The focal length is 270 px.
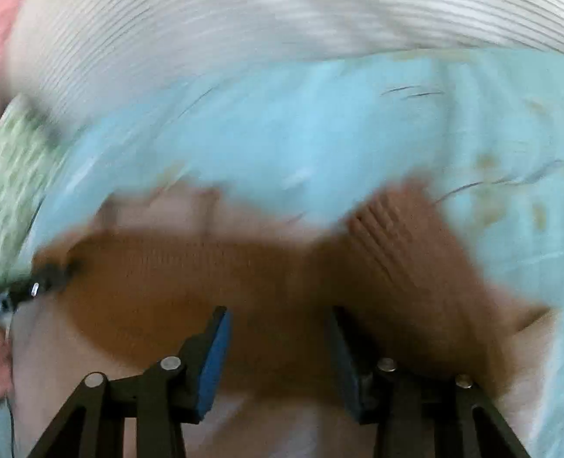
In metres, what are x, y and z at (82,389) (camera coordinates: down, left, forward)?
(0.051, 0.066, 0.057)

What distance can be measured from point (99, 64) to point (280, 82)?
27.7 cm

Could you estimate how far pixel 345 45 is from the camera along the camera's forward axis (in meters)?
0.209

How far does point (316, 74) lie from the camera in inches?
9.45

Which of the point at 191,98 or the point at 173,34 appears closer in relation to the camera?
the point at 173,34

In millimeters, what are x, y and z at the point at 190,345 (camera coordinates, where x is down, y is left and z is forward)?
(43, 34, 88)

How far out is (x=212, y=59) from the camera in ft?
0.828

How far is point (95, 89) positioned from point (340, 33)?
366mm

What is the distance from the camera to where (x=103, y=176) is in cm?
32.2

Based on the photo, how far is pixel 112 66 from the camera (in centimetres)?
27.1

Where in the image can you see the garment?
(238, 288)

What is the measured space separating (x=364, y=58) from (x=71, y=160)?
1.862 ft

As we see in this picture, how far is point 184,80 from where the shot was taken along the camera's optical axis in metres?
0.281

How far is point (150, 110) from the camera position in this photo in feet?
1.071

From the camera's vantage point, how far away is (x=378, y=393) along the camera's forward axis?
0.221ft

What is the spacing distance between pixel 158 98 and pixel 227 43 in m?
0.135

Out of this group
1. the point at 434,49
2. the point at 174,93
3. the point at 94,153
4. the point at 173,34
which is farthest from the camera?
the point at 94,153

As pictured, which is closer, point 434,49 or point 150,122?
point 434,49

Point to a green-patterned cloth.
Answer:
[4,175]
